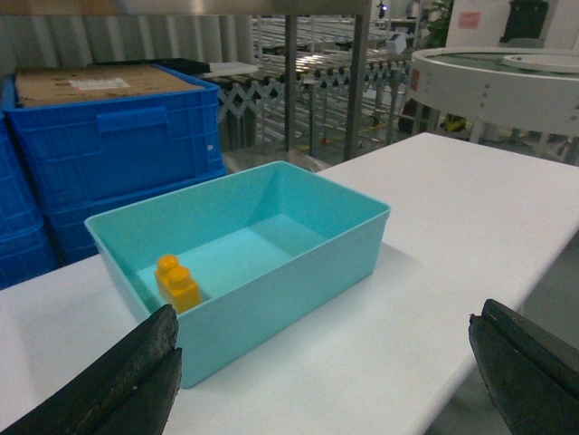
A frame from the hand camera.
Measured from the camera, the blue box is sixteen inches away.
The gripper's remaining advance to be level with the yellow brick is ten inches.
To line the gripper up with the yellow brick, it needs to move six inches to the left.
